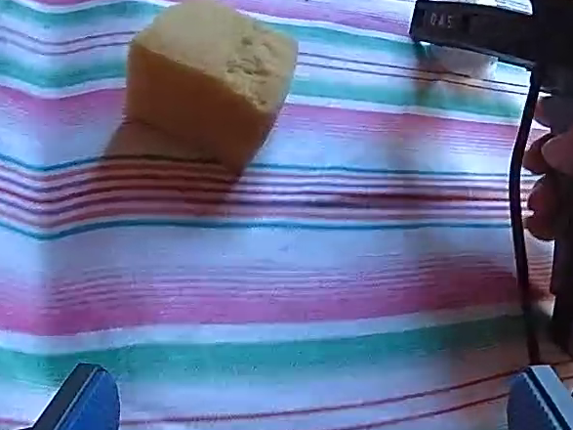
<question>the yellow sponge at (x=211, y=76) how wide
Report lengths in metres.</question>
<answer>0.061 metres.</answer>
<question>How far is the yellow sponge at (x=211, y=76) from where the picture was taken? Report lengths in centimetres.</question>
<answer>21.5 centimetres.</answer>
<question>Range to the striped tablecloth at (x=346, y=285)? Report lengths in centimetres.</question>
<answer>22.1 centimetres.</answer>
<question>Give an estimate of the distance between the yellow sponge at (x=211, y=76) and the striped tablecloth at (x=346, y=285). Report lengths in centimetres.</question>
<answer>9.1 centimetres.</answer>
